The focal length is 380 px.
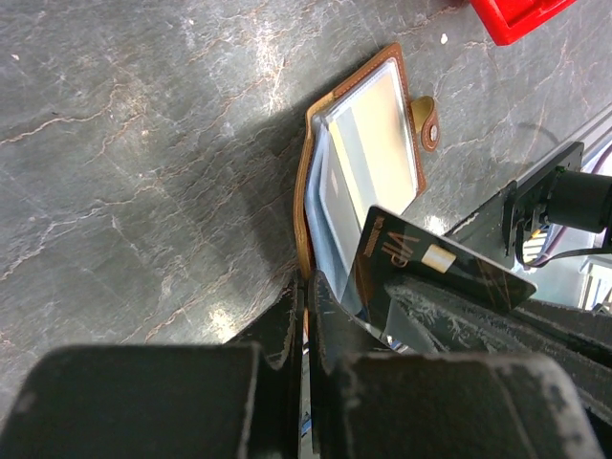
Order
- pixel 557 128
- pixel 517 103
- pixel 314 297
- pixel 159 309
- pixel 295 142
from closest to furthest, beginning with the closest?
pixel 314 297
pixel 159 309
pixel 295 142
pixel 517 103
pixel 557 128

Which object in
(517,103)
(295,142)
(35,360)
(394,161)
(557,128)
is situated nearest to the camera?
(35,360)

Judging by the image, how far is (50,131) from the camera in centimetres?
12.1

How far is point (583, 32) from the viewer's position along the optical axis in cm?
39.9

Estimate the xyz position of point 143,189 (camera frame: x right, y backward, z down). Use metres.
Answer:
(-0.065, -0.145, -0.016)

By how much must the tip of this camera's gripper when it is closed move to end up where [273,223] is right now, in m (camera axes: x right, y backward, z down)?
(-0.017, -0.043, -0.023)

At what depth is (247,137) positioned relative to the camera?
16.8 cm

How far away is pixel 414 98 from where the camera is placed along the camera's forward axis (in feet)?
0.784

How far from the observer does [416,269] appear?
13.0 cm

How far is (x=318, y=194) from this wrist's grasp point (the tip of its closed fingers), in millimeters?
35

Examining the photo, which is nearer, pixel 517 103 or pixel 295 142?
pixel 295 142

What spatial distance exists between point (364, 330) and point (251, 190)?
4.21 inches

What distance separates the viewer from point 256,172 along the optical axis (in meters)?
0.177

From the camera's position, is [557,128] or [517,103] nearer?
[517,103]

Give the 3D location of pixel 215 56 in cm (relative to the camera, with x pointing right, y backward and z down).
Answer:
(-3.8, -14.9, -7.0)

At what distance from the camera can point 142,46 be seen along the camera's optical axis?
0.131 m

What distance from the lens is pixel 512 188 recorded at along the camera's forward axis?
382 millimetres

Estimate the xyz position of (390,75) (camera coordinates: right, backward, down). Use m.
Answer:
(0.045, -0.213, -0.089)

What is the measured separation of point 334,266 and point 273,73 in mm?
91

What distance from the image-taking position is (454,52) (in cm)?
25.4

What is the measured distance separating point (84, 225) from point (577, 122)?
549 millimetres

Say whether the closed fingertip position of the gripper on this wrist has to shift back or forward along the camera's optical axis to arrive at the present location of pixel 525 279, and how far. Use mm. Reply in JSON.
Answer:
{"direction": "back", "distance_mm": 39}

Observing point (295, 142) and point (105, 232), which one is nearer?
point (105, 232)

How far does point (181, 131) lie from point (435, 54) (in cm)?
17.8

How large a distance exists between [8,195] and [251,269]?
0.103 metres

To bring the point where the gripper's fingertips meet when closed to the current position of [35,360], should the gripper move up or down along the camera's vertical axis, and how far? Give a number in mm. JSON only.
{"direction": "down", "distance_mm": 28}

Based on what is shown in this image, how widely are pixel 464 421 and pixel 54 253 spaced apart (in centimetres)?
14.5
